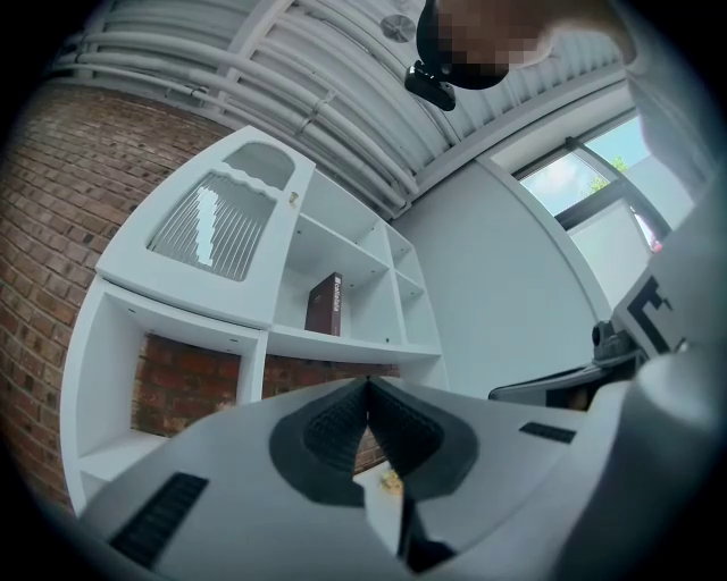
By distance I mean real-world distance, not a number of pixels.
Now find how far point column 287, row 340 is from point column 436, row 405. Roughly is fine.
approx. 13 in

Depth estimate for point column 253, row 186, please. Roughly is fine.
approx. 13 in

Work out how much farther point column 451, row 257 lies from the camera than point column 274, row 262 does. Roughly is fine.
approx. 33 in

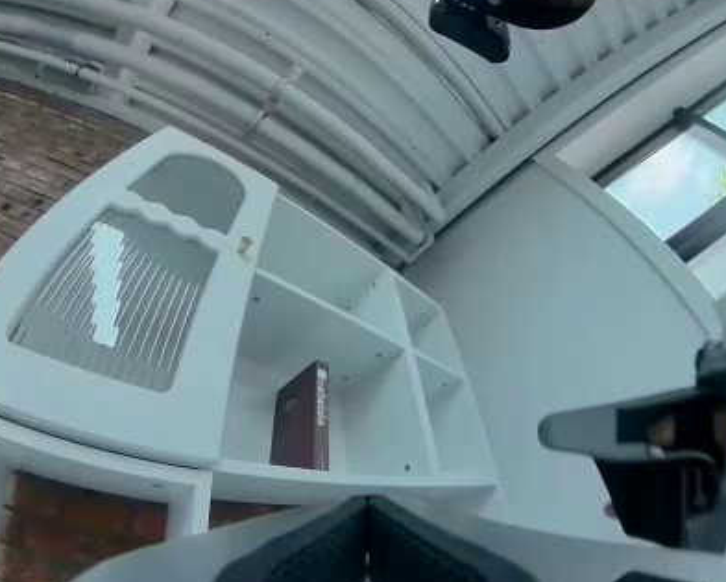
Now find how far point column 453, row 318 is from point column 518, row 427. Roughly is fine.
approx. 25 in

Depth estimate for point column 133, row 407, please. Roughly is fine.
approx. 8 in

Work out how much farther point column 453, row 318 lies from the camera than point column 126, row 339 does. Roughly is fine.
approx. 45 in

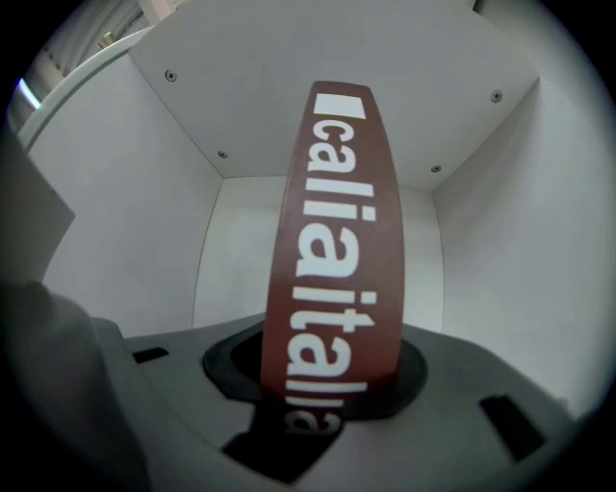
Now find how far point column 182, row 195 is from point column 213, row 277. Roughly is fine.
approx. 5 in

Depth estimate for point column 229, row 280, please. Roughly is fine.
approx. 8 in

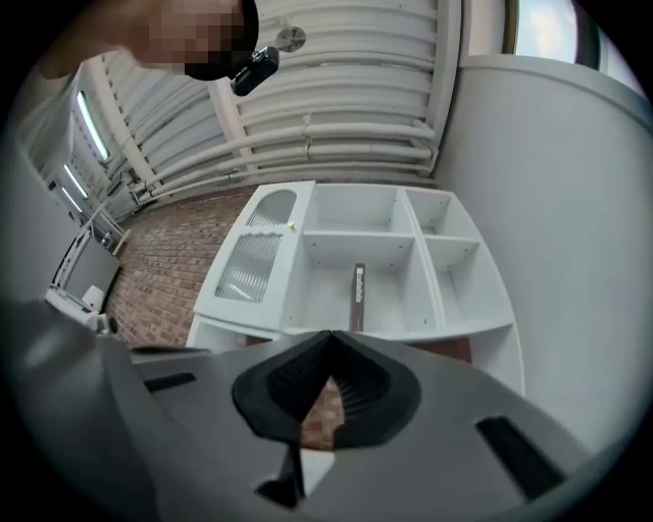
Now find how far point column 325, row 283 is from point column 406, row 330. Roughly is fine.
approx. 15 in

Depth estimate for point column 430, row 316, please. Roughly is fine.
approx. 14 in

